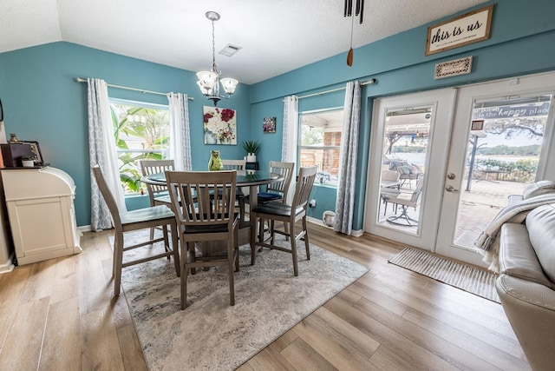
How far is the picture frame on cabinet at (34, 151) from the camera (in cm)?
265.2
